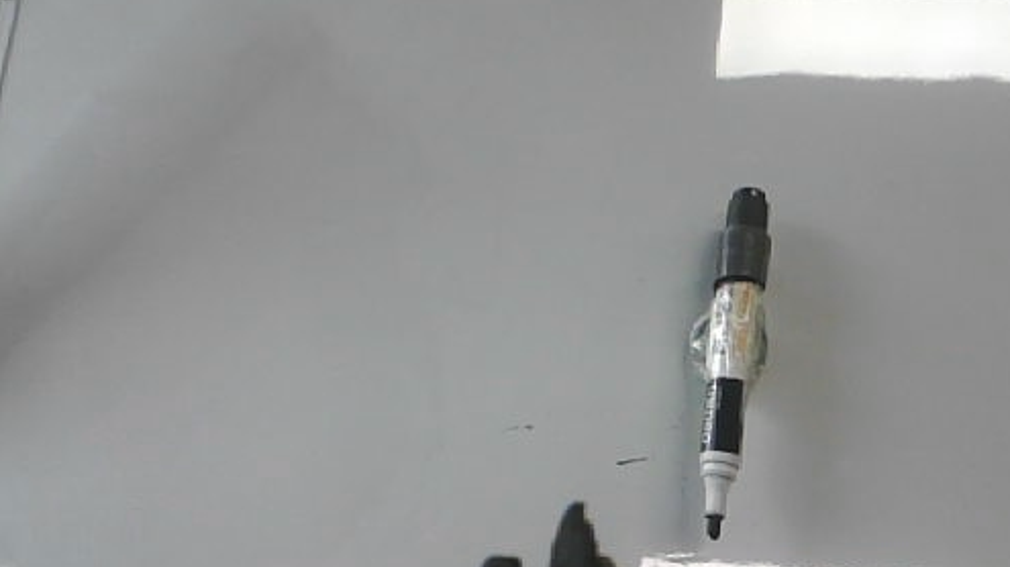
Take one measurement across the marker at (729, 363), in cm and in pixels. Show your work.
Actual size ≈ 2.7 cm
Edge pixels: (693, 362), (765, 365)
Size in pixels = √((765 − 693)² + (365 − 362)²) = 72 px
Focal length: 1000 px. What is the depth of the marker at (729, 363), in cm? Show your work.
Depth = focal length × actual size / size in pixels = 1000 × 2.7 / 72 = 37.5 cm
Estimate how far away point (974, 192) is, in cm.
40.8
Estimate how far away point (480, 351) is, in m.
0.39
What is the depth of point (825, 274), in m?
0.40
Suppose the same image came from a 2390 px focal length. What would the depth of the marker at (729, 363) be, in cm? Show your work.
Depth = focal length × actual size / size in pixels = 2390 × 2.7 / 72 = 89.6 cm
